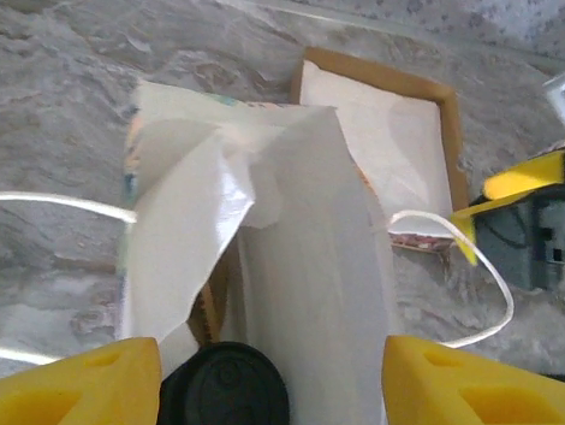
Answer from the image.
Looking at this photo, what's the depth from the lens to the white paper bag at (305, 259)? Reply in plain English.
32.3 cm.
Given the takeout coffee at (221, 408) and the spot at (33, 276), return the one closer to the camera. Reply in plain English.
The takeout coffee at (221, 408) is in front.
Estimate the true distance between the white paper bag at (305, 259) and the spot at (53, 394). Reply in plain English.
That's roughly 25.7 cm.
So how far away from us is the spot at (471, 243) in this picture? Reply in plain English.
It's roughly 30.4 cm from the lens.
